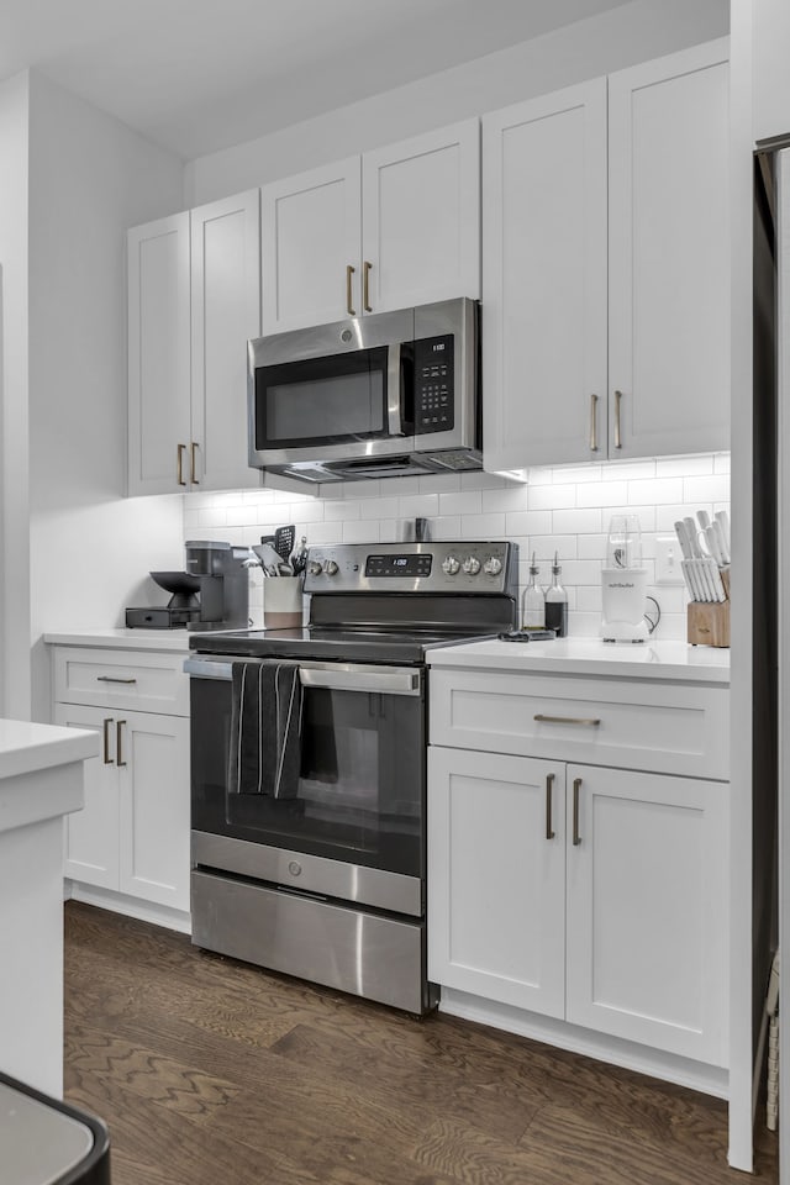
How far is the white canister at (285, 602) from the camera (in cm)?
305.3
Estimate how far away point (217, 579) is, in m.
3.18
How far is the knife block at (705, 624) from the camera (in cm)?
220.9
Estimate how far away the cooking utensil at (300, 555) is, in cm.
308.4
